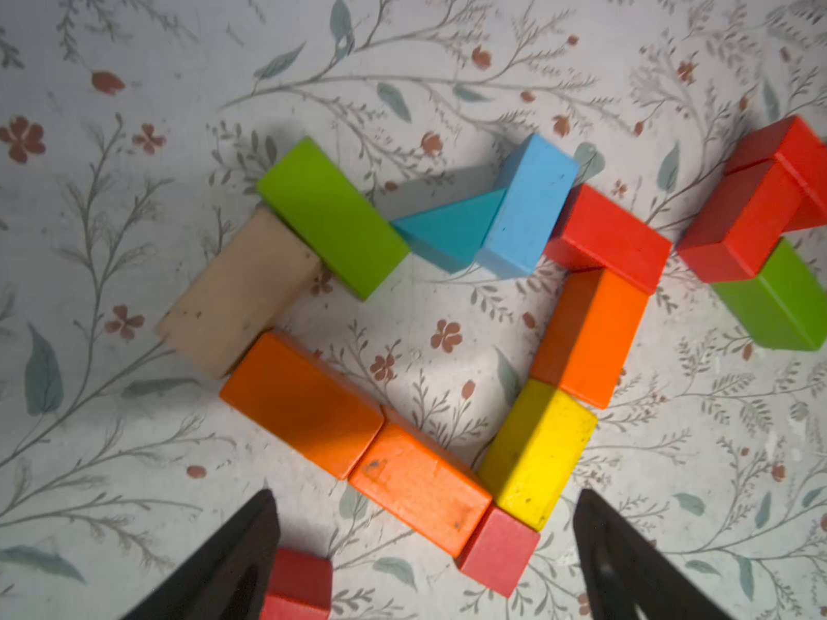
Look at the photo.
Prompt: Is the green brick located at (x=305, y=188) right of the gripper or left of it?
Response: left

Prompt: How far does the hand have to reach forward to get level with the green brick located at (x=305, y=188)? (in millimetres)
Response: ~81 millimetres

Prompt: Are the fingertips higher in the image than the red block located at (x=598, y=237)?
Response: no

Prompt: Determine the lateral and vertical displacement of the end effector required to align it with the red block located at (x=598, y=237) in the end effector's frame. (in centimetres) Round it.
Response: right 8 centimetres, then up 4 centimetres

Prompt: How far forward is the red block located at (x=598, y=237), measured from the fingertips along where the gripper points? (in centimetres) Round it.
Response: ~10 centimetres

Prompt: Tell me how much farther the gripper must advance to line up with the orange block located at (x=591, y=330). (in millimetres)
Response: ~82 millimetres

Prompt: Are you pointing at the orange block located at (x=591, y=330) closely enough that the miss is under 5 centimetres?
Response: no

